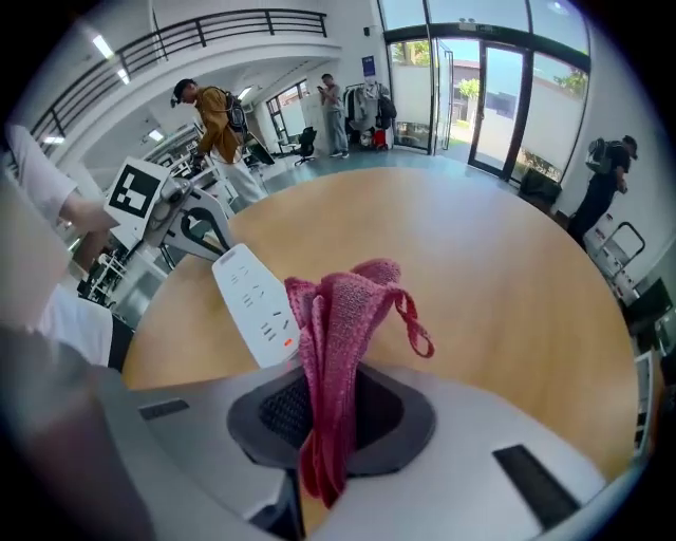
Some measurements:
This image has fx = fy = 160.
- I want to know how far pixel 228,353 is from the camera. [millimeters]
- 145 mm.
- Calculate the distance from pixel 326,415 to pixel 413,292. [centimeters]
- 13.3 cm.
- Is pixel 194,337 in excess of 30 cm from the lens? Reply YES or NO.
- NO.
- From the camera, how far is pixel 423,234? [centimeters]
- 20.2 cm.
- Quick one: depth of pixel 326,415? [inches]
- 2.7 in.
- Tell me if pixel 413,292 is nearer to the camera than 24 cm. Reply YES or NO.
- YES.
